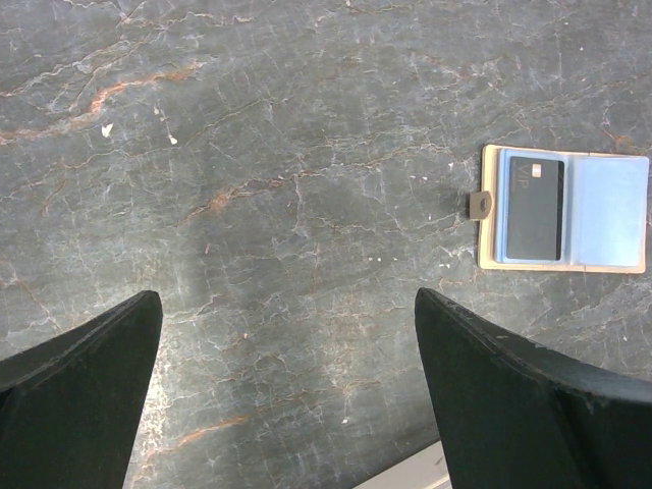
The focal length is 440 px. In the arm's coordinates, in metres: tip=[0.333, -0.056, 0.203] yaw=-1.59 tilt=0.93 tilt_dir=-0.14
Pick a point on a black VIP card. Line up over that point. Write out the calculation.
Black VIP card: pixel (535, 196)
Where the gripper would land: (251, 280)
Error right in the picture ≈ 0.239 m
Error up in the picture ≈ 0.068 m
Picture right, in the arm's axes = (cos(yaw), sin(yaw)) = (cos(-1.59), sin(-1.59)) = (-0.019, -1.000)
Picture up, in the arm's axes = (-sin(yaw), cos(yaw)) = (1.000, -0.019)
Move = error right × picture right + error up × picture up = 0.239 × (-0.019, -1.000) + 0.068 × (1.000, -0.019) = (0.063, -0.240) m
New position = tip + move = (0.333, -0.056) + (0.063, -0.240) = (0.396, -0.296) m
Length of the move = √(0.063² + (-0.240)²) = 0.248 m
Lined up to begin with (within 0.02 m)? 0.248 ≥ 0.02, so no
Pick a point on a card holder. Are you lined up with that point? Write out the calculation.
Card holder: pixel (562, 221)
Where the gripper would land: (251, 280)
Error right in the picture ≈ 0.267 m
Error up in the picture ≈ 0.046 m
Picture right, in the arm's axes = (cos(yaw), sin(yaw)) = (cos(-1.59), sin(-1.59)) = (-0.019, -1.000)
Picture up, in the arm's axes = (-sin(yaw), cos(yaw)) = (1.000, -0.019)
Move = error right × picture right + error up × picture up = 0.267 × (-0.019, -1.000) + 0.046 × (1.000, -0.019) = (0.041, -0.268) m
New position = tip + move = (0.333, -0.056) + (0.041, -0.268) = (0.374, -0.324) m
Length of the move = √(0.041² + (-0.268)²) = 0.271 m
Lined up (within 0.02 m)? 0.271 ≥ 0.02, so no
